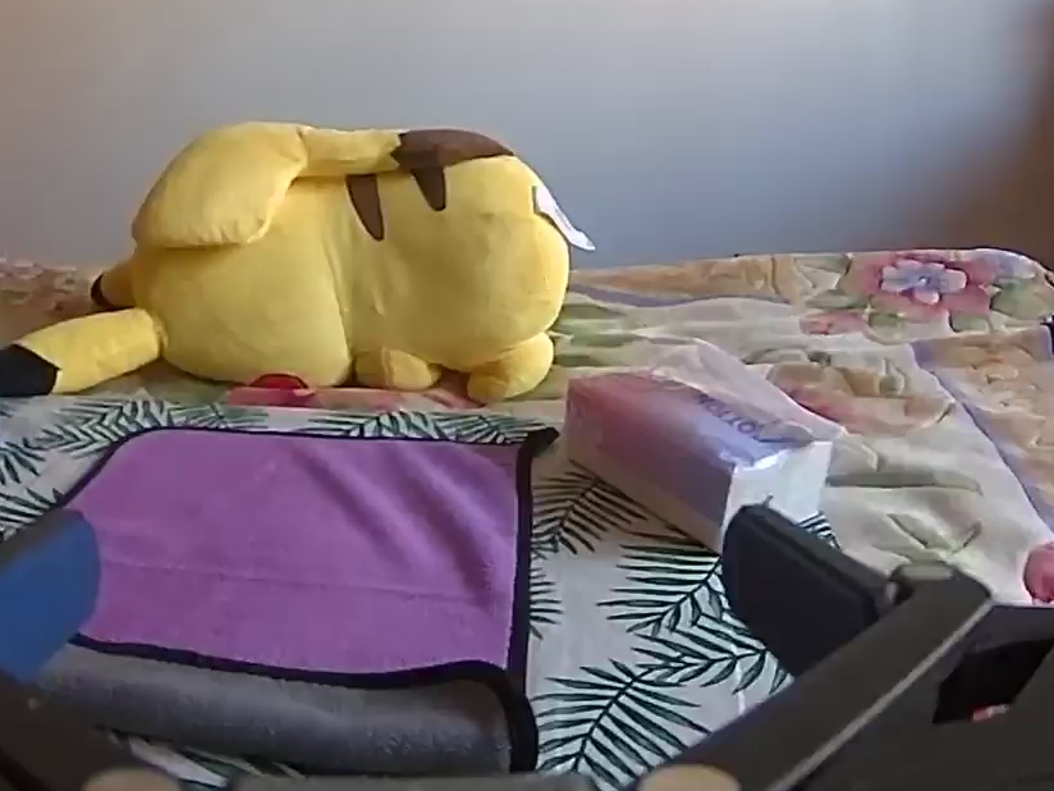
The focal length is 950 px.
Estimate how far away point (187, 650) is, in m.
0.400
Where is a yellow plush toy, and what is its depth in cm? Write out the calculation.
Pixel: (393, 259)
Endpoints: (288, 374), (292, 124)
Span in the image = √((292 − 288)² + (374 − 124)²) = 250 px
Real span ≈ 21.5 cm
Depth = focal length × real span ÷ span in the image = 950 × 21.5 ÷ 250 = 81.7 cm
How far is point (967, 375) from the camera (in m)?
0.757
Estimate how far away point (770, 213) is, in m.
1.728
